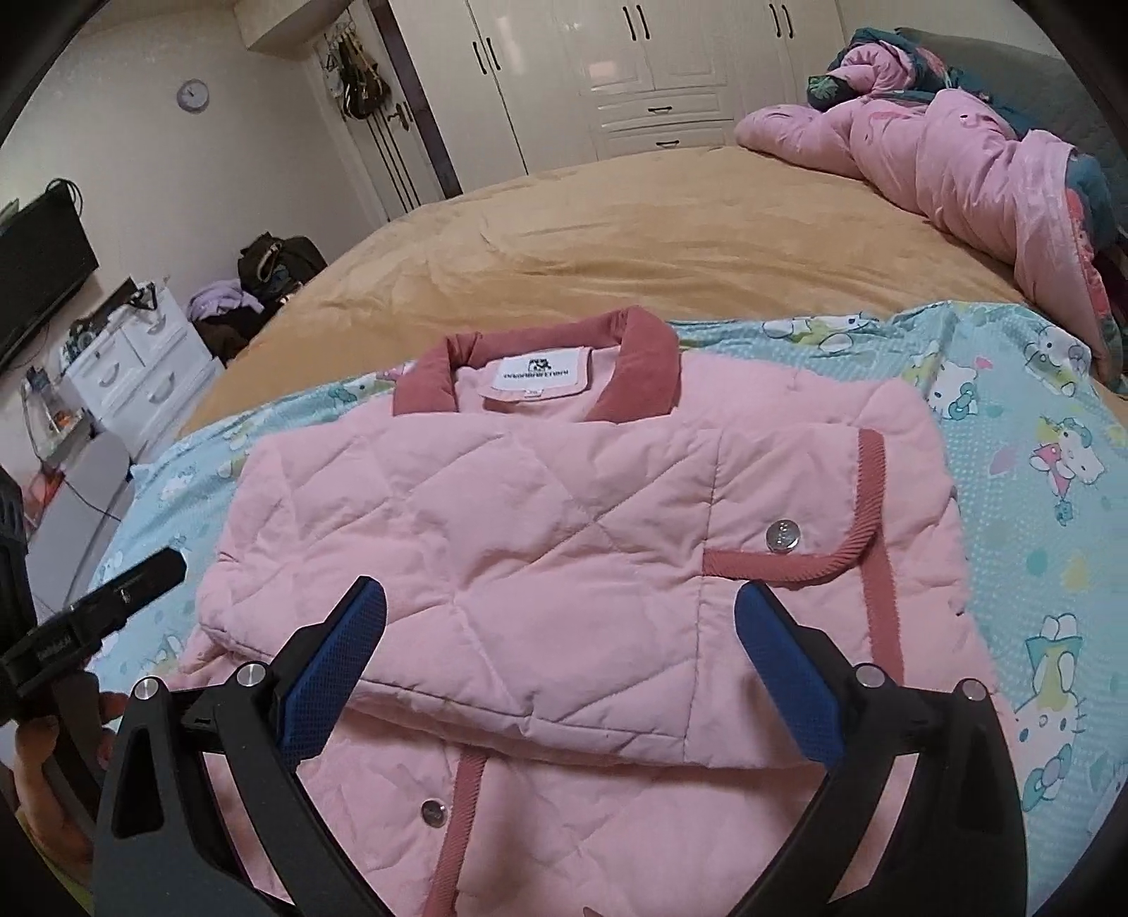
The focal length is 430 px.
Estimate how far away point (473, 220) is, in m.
0.962
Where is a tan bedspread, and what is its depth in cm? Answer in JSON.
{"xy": [687, 233], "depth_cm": 56.1}
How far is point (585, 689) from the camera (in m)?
0.137
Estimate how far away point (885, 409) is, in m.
0.194
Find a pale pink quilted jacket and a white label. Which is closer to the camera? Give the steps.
Pale pink quilted jacket: pixel (562, 683), depth ≈ 13.9 cm
White label: pixel (542, 370), depth ≈ 34.9 cm
Comparison: 13.9 < 34.9
Closer: pale pink quilted jacket
